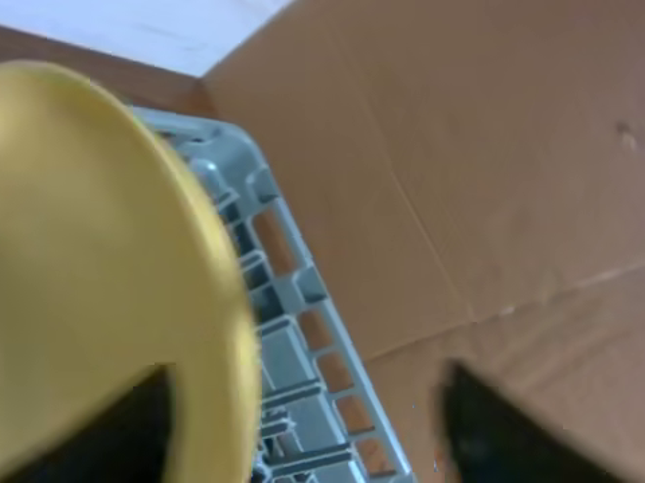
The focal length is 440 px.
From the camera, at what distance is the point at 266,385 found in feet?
1.24

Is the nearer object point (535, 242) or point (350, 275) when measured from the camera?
point (535, 242)

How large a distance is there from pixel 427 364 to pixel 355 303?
102 mm

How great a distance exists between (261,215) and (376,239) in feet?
0.52

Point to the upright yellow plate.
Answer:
(50, 269)

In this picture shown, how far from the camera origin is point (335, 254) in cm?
50.0

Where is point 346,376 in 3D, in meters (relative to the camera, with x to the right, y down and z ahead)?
(0.019, 0.111, 0.359)

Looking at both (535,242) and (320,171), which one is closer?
(535,242)

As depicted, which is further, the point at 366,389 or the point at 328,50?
the point at 328,50

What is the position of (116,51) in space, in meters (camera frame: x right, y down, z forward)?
(-0.197, -0.181, 0.402)

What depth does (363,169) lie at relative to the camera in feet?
1.55

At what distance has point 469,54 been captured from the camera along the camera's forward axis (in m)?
0.42

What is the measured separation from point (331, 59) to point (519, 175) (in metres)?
0.22

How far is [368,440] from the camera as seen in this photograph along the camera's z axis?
0.36 m

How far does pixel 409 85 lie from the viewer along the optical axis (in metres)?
0.44

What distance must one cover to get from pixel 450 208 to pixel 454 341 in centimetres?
14.2

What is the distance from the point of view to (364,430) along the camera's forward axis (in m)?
0.36

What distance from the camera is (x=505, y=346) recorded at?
17.86 inches
